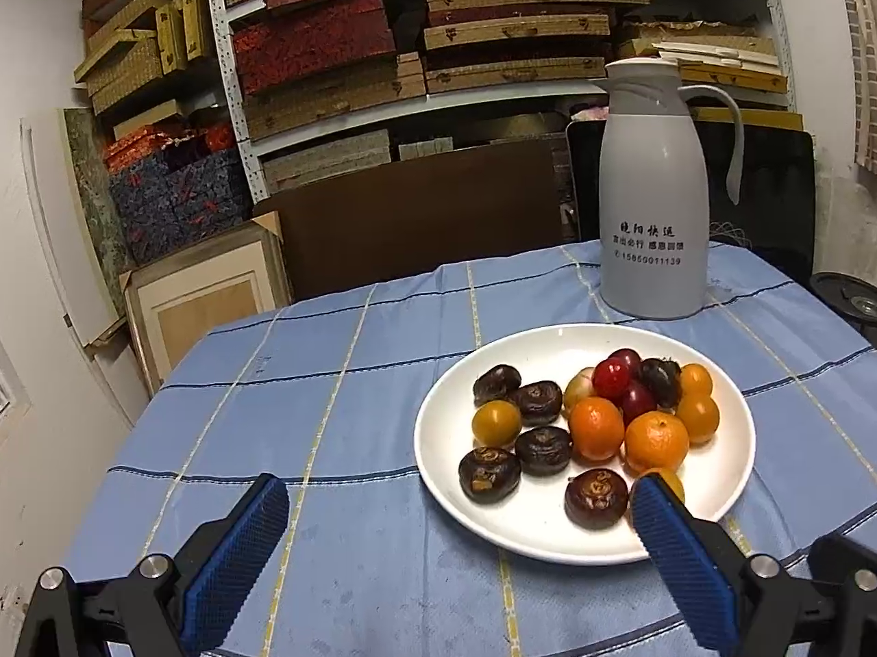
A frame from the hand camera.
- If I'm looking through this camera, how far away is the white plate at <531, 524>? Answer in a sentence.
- The white plate at <531, 524> appears at a camera distance of 253 millimetres.
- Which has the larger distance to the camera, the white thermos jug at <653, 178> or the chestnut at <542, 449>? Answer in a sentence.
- In this photo, of the white thermos jug at <653, 178> and the chestnut at <542, 449>, the more distant one is the white thermos jug.
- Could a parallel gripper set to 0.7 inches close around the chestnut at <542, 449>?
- No
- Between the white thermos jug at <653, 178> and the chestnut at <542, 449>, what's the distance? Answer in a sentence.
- The 3D distance between the white thermos jug at <653, 178> and the chestnut at <542, 449> comes to 307 millimetres.
